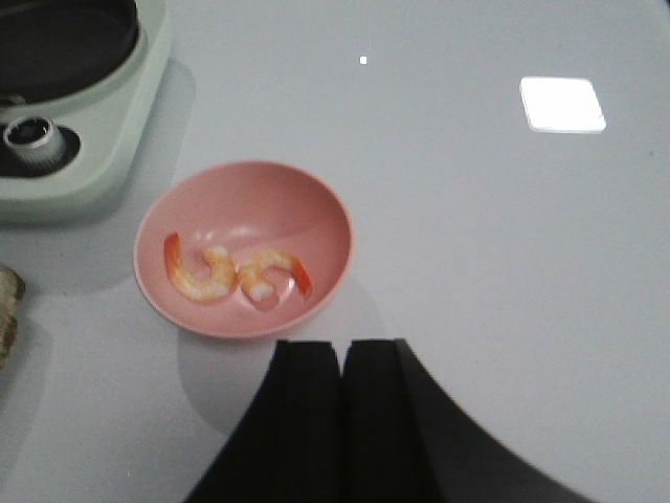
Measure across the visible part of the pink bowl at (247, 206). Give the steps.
True size ≈ 13.3 cm
Opposite edges: (134, 249), (352, 249)
Size in pixels = 352 − 134 = 218 px
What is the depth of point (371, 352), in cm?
10.9
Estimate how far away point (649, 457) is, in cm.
30.7
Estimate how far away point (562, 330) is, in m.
0.35
